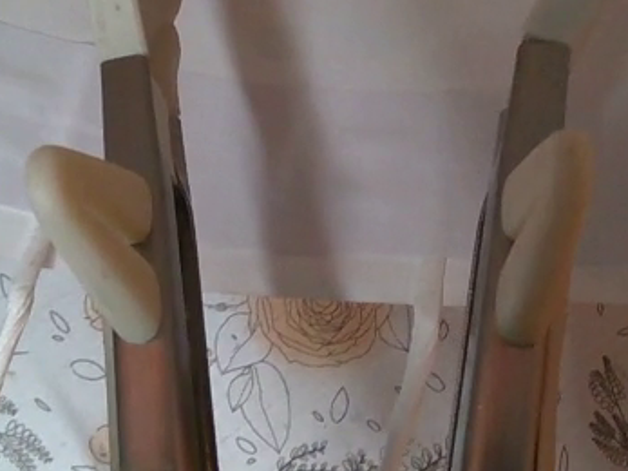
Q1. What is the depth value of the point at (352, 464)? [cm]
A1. 19.8 cm

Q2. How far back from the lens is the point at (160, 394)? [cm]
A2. 7.7 cm

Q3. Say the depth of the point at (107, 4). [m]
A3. 0.103 m

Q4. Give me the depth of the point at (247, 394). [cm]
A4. 19.6 cm

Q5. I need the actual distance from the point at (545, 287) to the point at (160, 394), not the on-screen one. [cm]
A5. 4.4 cm

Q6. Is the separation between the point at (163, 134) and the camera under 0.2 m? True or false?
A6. true

